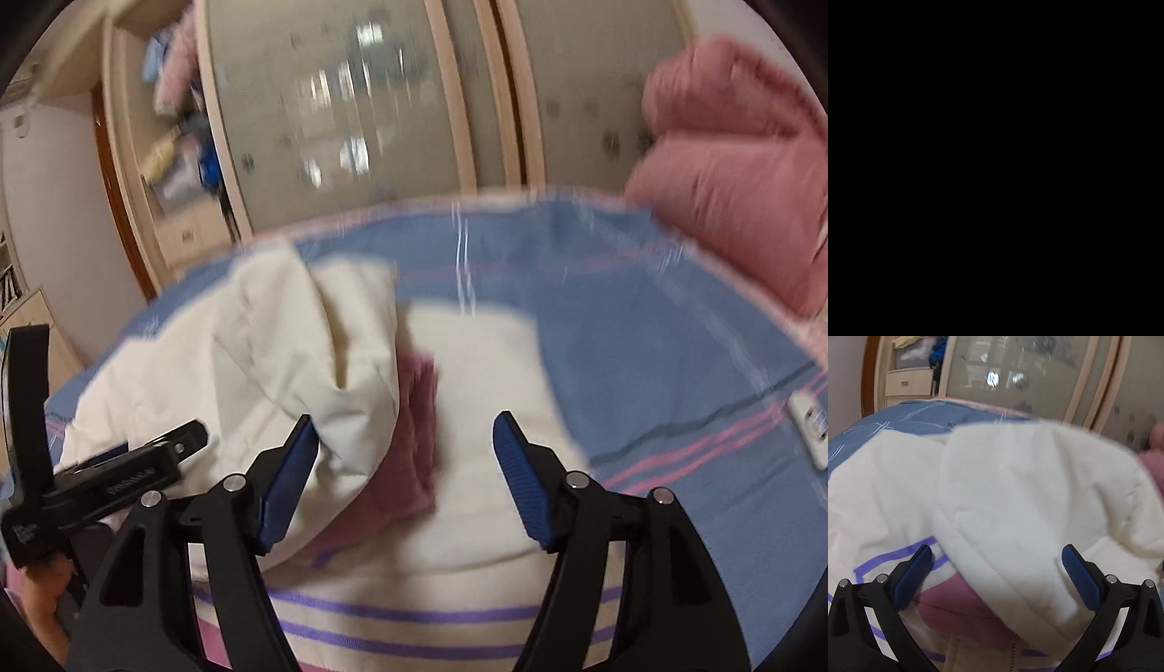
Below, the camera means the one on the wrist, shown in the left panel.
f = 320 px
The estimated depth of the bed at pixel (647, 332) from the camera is 278 mm.
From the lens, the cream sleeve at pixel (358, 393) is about 123 mm away.
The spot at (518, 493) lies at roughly 85 mm from the camera.
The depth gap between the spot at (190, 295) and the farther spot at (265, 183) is 287 mm.
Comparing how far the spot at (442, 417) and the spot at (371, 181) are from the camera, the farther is the spot at (371, 181).
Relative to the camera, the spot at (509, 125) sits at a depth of 793 mm.
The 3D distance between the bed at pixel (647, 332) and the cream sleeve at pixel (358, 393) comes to 323 mm.
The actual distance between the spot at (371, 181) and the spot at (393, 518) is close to 968 mm.
